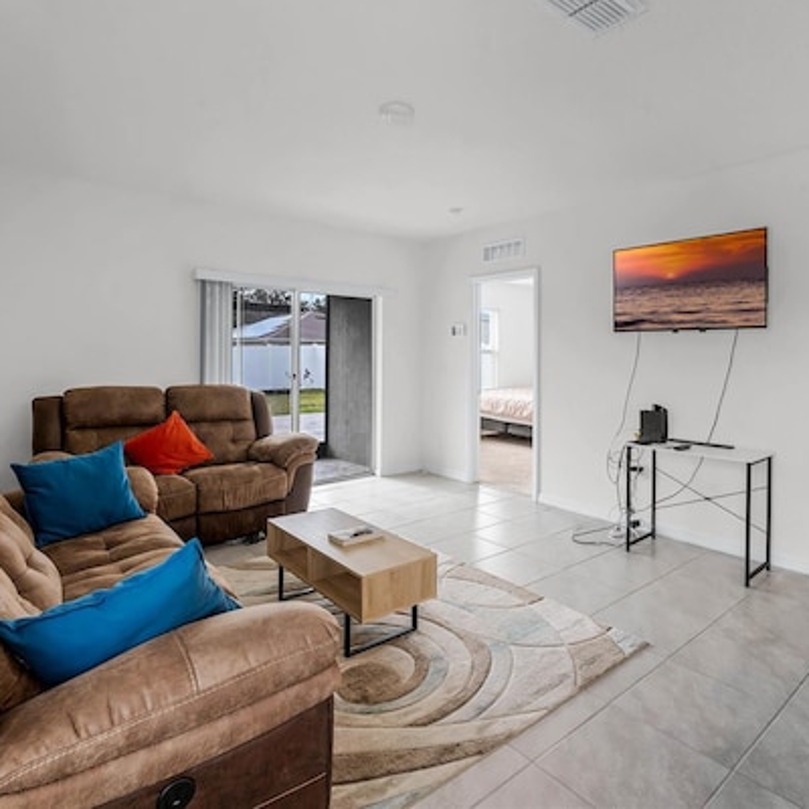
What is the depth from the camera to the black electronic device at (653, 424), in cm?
394.9
